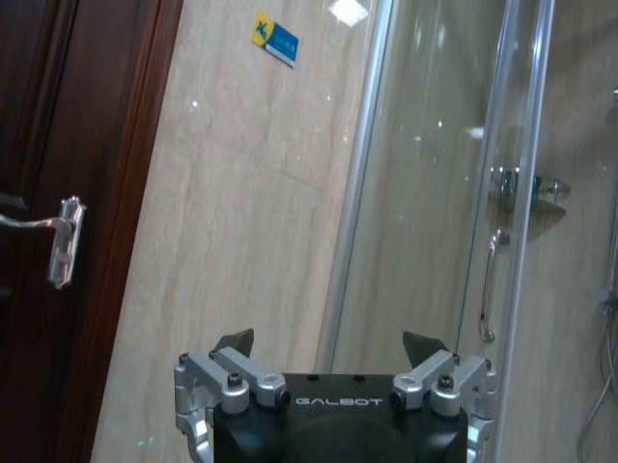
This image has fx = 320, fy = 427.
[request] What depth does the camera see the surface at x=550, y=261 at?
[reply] roughly 118.4 centimeters
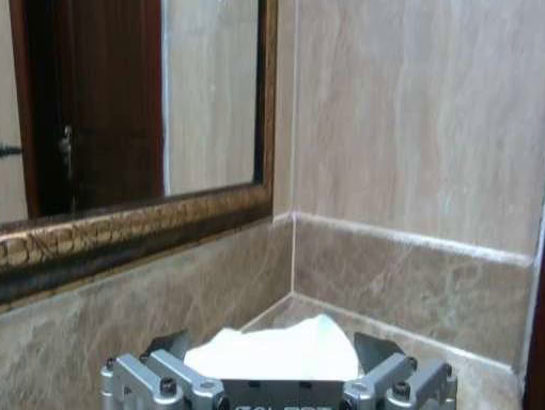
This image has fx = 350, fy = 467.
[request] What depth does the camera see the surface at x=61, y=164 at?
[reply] roughly 125.8 centimeters
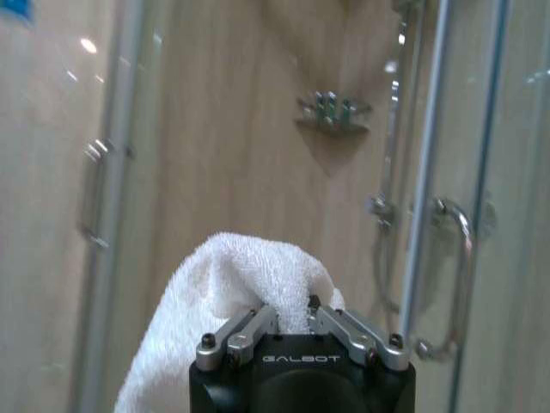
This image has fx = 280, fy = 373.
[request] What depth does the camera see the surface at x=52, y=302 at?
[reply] roughly 85.6 centimeters
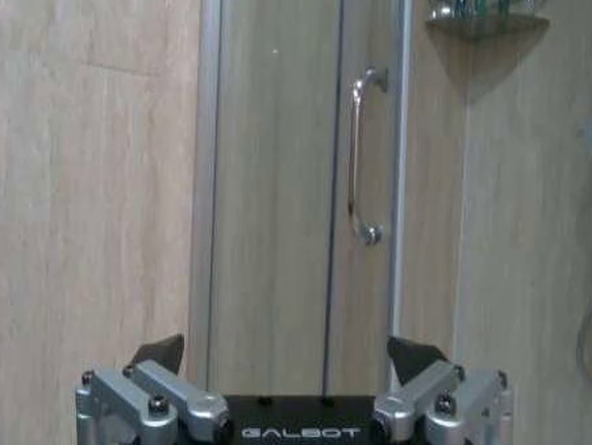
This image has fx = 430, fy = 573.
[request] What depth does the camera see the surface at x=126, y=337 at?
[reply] roughly 78.3 centimeters
